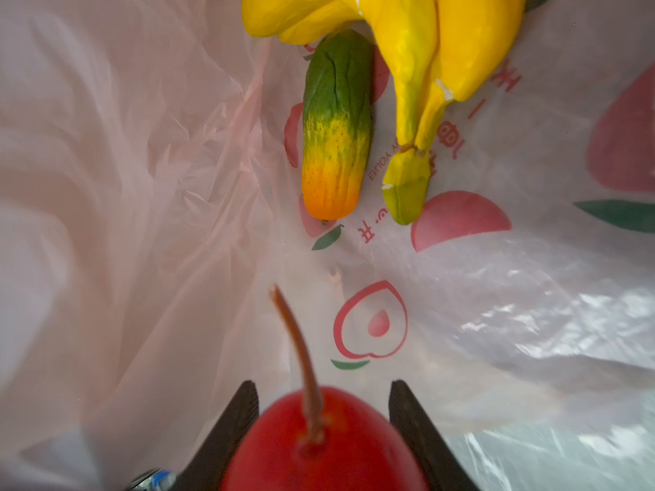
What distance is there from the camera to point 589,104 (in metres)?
0.116

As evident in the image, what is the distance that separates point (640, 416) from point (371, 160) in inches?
7.36

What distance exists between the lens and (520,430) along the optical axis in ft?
0.504

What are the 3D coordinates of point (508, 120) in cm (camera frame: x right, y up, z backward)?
(9.3, 6.0, -13.9)

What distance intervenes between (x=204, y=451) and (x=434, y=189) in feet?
0.539

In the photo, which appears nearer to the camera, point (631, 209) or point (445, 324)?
point (631, 209)

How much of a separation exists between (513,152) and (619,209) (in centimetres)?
4.8

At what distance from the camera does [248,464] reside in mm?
63

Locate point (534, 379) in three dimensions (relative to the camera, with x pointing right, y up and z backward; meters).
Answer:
(0.108, -0.066, -0.145)

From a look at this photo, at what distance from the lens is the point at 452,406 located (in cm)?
18.3

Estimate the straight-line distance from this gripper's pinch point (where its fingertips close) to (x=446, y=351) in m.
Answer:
0.117

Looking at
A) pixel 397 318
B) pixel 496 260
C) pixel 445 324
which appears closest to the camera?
pixel 496 260

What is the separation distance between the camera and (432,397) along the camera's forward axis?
0.193 m

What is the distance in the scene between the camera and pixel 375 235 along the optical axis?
0.212 metres

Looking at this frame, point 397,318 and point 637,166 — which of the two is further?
point 397,318

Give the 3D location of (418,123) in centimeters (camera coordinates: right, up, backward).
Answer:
(4.7, 6.0, -14.2)

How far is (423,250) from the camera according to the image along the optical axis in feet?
0.599

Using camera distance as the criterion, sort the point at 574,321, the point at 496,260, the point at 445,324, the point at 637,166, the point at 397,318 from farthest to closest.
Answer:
the point at 397,318
the point at 445,324
the point at 496,260
the point at 574,321
the point at 637,166

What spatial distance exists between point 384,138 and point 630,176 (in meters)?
0.129

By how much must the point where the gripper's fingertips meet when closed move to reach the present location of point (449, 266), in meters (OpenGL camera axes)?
(0.075, 0.036, -0.074)

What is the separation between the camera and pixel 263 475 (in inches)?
2.44

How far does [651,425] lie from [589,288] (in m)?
0.055

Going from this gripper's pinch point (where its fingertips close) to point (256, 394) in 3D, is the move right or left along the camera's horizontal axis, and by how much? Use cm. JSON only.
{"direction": "left", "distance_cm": 2.2}

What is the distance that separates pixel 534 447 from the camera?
0.149 m

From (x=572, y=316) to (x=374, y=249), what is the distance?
4.65 inches

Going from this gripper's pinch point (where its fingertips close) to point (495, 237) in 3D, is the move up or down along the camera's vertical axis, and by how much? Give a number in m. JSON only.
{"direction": "up", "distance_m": 0.052}
